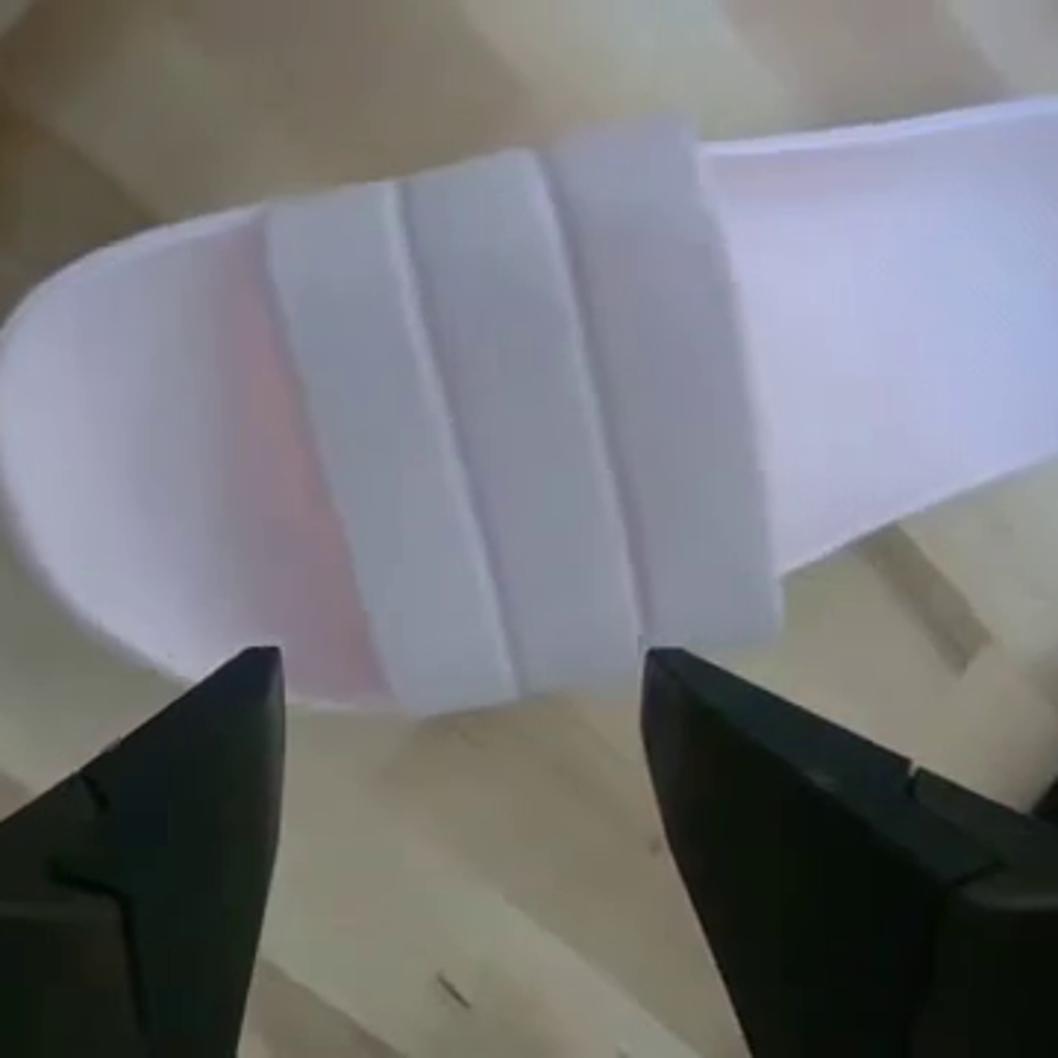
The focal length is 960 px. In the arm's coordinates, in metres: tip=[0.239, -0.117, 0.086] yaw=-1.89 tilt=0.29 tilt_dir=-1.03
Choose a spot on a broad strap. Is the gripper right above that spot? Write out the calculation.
Broad strap: pixel (504, 283)
Where the gripper would land: (387, 575)
Gap right in the image ≈ 0.018 m
Gap up in the image ≈ 0.051 m
Image right, in the arm's axes = (cos(yaw), sin(yaw)) = (cos(-1.89), sin(-1.89)) = (-0.314, -0.949)
Image up, in the arm's axes = (-sin(yaw), cos(yaw)) = (0.949, -0.314)
Move = gap right * image right + gap up * image up = 0.018 * (-0.314, -0.949) + 0.051 * (0.949, -0.314) = (0.043, -0.033) m
Goal = tip + move = (0.239, -0.117) + (0.043, -0.033) = (0.282, -0.150) m
Distance to move = sqrt(0.043^2 + (-0.033)^2) = 0.054 m
Lined up (within 0.02 m)? 0.054 >= 0.02, so no
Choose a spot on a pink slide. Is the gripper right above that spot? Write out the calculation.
Pink slide: pixel (439, 427)
Where the gripper would land: (387, 575)
Gap right in the image ≈ 0.008 m
Gap up in the image ≈ 0.027 m
Image right, in the arm's axes = (cos(yaw), sin(yaw)) = (cos(-1.89), sin(-1.89)) = (-0.314, -0.949)
Image up, in the arm's axes = (-sin(yaw), cos(yaw)) = (0.949, -0.314)
Move = gap right * image right + gap up * image up = 0.008 * (-0.314, -0.949) + 0.027 * (0.949, -0.314) = (0.023, -0.016) m
Goal = tip + move = (0.239, -0.117) + (0.023, -0.016) = (0.262, -0.133) m
Distance to move = sqrt(0.023^2 + (-0.016)^2) = 0.028 m
Lined up (within 0.02 m)? 0.028 >= 0.02, so no
